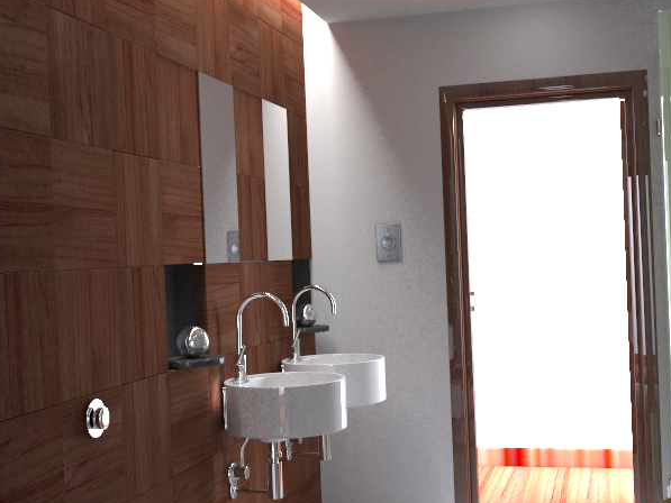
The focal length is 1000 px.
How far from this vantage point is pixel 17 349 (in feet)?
6.76

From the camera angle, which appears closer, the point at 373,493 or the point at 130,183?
the point at 373,493

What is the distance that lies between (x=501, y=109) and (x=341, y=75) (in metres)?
0.31

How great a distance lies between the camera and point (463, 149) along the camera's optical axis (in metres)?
1.82

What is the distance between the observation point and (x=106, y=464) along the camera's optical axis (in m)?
2.01

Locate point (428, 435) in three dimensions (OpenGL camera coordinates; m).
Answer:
(0.17, -0.34, -1.84)

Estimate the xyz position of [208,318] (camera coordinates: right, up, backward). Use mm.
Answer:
(-249, -131, -1953)

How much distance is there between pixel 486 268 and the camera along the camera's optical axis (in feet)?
5.95

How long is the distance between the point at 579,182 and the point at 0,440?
128 centimetres

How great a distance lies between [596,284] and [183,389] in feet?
2.68

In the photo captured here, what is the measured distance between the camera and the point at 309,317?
74.7 inches

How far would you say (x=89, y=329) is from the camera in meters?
2.02

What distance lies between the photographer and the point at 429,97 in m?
1.84

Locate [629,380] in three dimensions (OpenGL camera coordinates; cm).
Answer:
(52, -23, -175)

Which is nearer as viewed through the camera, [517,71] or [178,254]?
[517,71]

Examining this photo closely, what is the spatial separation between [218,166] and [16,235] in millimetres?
467

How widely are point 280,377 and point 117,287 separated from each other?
38 cm

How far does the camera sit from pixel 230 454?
1.94m

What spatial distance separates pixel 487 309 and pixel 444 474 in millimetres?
316

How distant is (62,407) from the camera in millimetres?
2036

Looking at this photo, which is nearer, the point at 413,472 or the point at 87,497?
the point at 413,472
